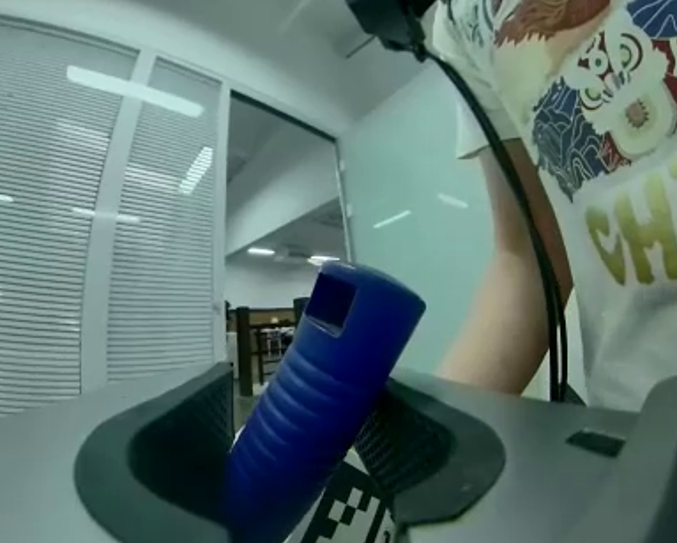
1. Which one is closer up, the surface at [138, 156] or the surface at [419, 236]?
surface at [138, 156]
2. At what distance from the camera does the surface at [451, 338] appear? Use feet. A rough figure will do. Leave out the unit.
5
3. Any idea how far the surface at [418, 197] is from the surface at [167, 22]? Use feet. A rough figure will do. Leave out the unit.
6
